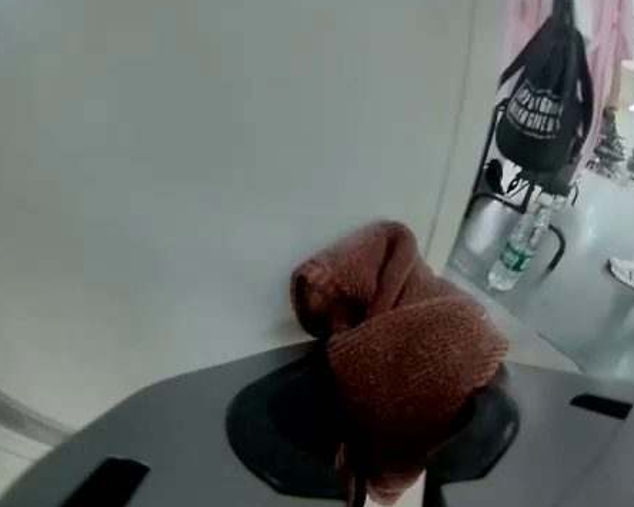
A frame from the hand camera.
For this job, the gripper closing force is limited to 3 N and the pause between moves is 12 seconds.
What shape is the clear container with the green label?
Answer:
Tall and cylindrical
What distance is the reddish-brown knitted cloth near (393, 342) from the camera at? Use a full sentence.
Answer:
The distance between the lens and the reddish-brown knitted cloth near (393, 342) is 2.8 inches.
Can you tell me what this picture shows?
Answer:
A gripper holds a bunched-up reddish-brown cloth in front of a plain pale surface, with a dark bag hanging and a clear bottle in the background at right.
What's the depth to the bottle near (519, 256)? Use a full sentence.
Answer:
The image puts the bottle near (519, 256) at a depth of 17.0 inches.
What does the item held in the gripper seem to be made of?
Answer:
Textured woven or knitted fabric
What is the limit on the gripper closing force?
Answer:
The gripper closing force is limited to 3 N.
